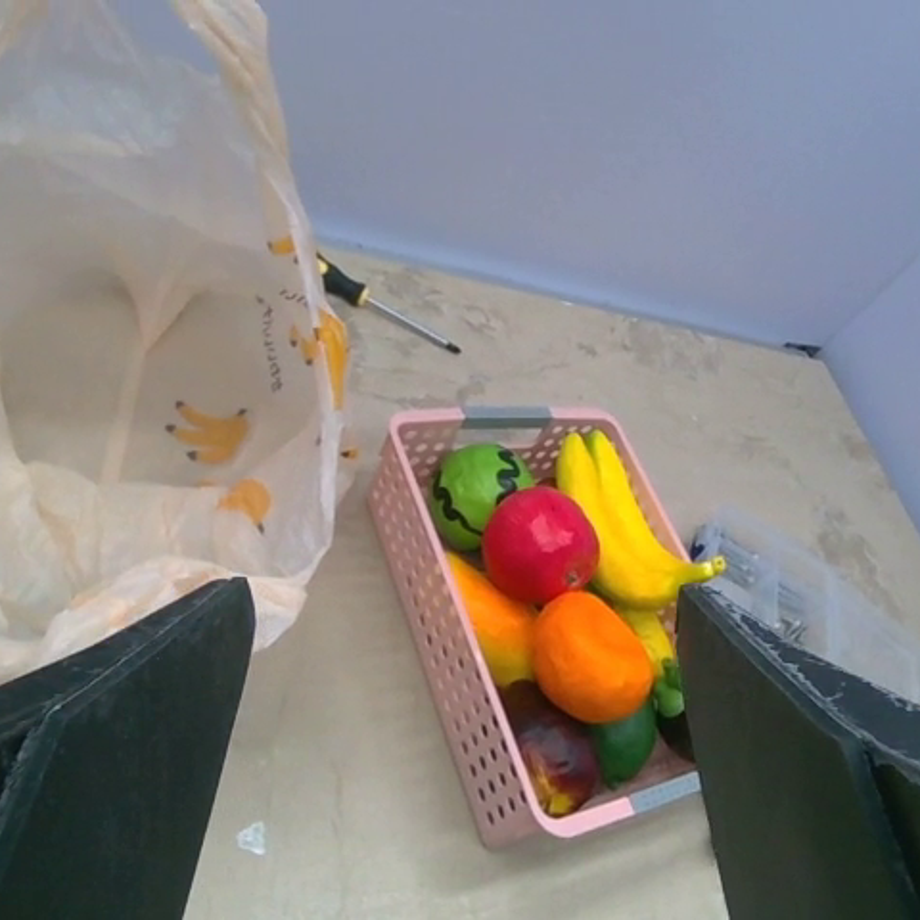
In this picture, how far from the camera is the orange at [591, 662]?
~483 mm

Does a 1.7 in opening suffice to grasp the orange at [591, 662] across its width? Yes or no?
no

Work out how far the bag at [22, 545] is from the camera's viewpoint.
~401 mm

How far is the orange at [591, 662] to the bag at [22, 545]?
~309 mm

